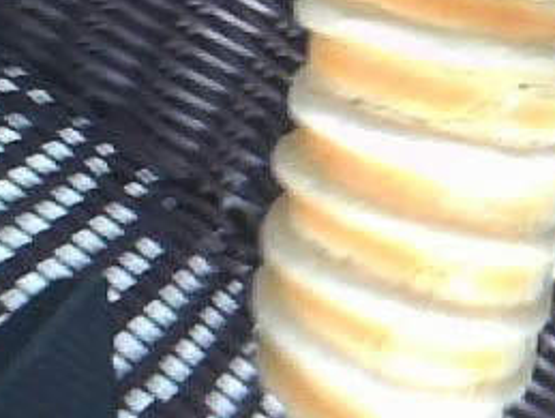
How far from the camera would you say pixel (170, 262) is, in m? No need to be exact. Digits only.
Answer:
0.26
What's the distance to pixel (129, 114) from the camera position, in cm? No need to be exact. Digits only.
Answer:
27
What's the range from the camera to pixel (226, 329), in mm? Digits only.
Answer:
262
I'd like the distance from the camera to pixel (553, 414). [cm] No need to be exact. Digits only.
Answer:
26
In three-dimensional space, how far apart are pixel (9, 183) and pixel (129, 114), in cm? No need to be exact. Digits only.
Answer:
3
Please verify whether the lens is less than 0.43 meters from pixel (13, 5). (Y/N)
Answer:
Y
